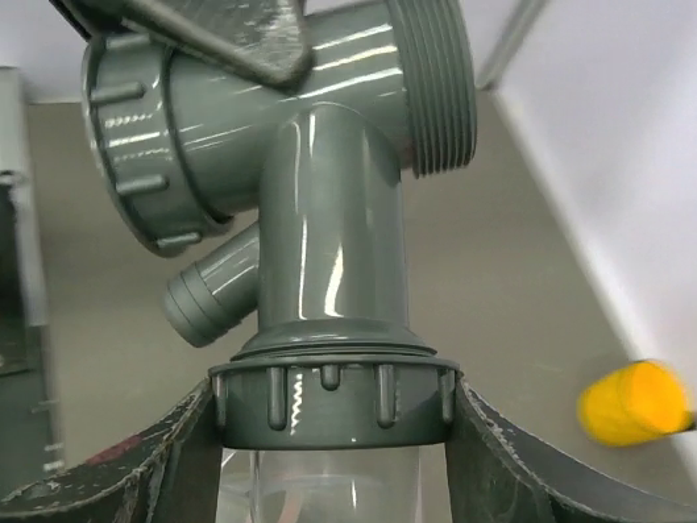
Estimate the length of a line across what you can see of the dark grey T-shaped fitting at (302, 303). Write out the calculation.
Physical span: about 9.2 cm
Edges: (279, 93), (319, 447)
Span in the image = sqrt((319 - 279)^2 + (447 - 93)^2) = 356 px
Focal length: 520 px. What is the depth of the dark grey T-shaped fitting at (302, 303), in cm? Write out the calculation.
Distance = focal length * physical span / span in the image = 520 * 9.2 / 356 = 13.4 cm
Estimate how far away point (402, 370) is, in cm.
12.5
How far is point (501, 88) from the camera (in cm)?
89.7
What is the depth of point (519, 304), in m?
0.70
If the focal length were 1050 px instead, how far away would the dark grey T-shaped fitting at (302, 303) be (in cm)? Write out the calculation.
Distance = focal length * physical span / span in the image = 1050 * 9.2 / 356 = 27.1 cm
